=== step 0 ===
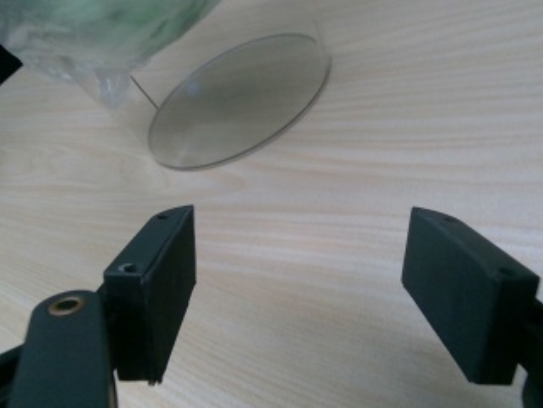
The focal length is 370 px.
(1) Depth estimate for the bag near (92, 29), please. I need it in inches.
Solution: 7.5
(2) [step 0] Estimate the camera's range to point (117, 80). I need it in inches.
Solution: 9.4
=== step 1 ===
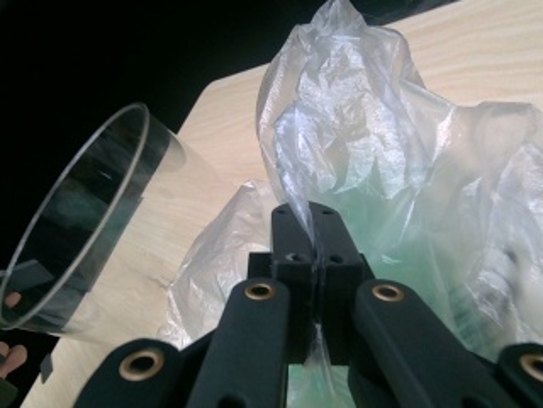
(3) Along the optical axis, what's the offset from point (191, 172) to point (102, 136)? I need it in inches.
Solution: 2.3
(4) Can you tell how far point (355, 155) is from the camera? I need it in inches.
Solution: 5.5
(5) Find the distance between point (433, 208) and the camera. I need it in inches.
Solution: 5.5
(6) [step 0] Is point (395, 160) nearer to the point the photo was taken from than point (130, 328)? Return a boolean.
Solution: False
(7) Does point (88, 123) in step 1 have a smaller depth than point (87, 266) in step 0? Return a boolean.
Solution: False
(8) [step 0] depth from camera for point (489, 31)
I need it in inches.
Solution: 7.7
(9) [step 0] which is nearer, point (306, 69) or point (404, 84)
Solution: point (404, 84)
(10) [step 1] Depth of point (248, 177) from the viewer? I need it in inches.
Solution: 16.4
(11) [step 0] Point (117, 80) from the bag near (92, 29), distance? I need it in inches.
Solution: 2.0
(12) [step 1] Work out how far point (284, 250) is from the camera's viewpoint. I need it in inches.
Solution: 3.4
